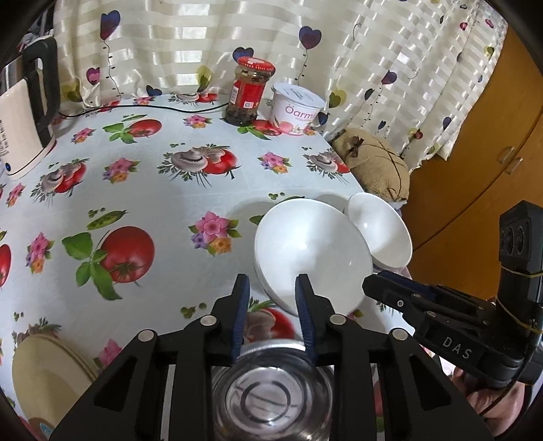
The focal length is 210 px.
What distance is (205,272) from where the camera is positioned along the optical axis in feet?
0.663

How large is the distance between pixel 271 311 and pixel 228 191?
16.1 cm

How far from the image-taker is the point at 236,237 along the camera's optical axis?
23.5 centimetres

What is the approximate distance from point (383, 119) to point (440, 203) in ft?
1.451

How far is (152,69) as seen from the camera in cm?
29.1

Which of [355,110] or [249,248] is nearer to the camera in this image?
[249,248]

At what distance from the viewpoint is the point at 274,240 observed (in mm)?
174

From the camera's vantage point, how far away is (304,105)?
342 millimetres

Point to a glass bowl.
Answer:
[267,390]

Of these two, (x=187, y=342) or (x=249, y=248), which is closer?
(x=187, y=342)

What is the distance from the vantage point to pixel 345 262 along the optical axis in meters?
0.191

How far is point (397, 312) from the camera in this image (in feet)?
0.788

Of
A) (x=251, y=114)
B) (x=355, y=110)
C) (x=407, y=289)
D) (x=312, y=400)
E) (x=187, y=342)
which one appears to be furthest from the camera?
(x=355, y=110)

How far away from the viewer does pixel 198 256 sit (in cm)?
20.8

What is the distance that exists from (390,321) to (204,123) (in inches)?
17.74

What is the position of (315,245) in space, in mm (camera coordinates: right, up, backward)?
(45, -17, -203)

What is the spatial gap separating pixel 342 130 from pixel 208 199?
0.561 meters

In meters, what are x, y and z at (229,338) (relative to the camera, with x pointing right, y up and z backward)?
(-0.016, -0.043, -0.072)
